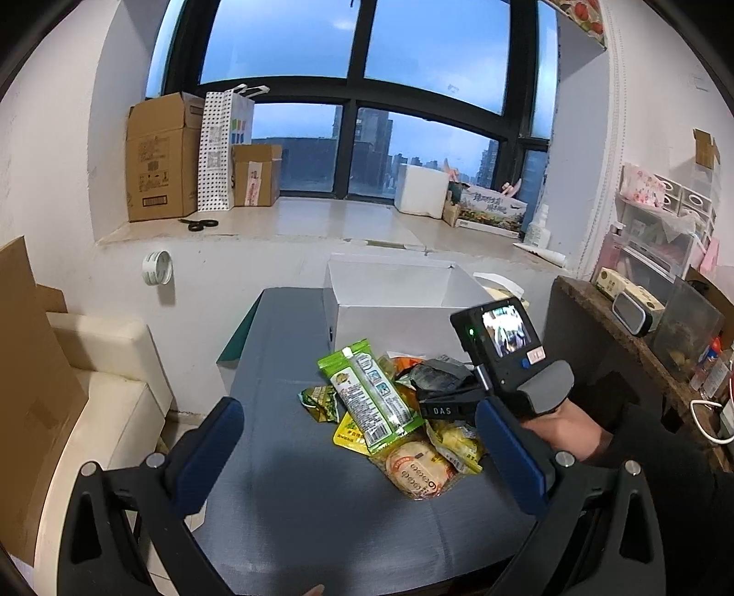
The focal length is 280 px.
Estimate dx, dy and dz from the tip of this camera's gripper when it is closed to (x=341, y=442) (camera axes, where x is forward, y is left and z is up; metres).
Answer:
(0.190, 0.025, -0.117)

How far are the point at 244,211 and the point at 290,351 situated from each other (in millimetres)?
533

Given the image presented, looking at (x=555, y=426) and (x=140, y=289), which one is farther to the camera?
(x=140, y=289)

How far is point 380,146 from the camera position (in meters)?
0.991

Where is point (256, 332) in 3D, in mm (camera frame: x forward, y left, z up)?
(494, 195, -27)

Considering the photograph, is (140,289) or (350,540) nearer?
(350,540)

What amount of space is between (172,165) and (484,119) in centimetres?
117.7

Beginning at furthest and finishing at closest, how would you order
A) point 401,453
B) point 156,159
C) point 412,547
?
point 156,159 → point 401,453 → point 412,547

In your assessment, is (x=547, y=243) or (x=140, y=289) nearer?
(x=140, y=289)

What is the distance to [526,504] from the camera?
2.43 inches

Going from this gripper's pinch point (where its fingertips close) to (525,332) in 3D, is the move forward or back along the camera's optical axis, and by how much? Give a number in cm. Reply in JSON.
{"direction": "forward", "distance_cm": 10.6}

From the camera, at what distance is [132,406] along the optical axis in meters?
0.552

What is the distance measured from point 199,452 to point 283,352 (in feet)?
1.293

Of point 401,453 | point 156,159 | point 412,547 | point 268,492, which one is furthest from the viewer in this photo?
point 156,159

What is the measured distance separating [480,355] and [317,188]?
1038 millimetres

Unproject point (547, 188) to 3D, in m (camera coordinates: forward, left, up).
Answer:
(0.794, -0.684, 0.477)

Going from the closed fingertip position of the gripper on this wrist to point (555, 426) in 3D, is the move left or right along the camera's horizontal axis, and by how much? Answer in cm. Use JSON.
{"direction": "right", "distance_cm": 16.2}

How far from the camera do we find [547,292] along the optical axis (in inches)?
29.67

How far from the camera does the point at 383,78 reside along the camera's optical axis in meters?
0.801

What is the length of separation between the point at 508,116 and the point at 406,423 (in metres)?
1.299

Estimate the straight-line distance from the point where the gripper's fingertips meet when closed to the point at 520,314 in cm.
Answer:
19.8

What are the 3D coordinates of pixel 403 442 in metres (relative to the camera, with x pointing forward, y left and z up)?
(0.318, -0.050, -0.152)

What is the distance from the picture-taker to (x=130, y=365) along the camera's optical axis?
23.51 inches

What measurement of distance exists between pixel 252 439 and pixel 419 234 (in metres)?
0.641

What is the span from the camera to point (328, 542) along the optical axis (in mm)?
216

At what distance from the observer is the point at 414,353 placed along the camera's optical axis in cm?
45.1

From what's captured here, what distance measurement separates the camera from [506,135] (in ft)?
3.059
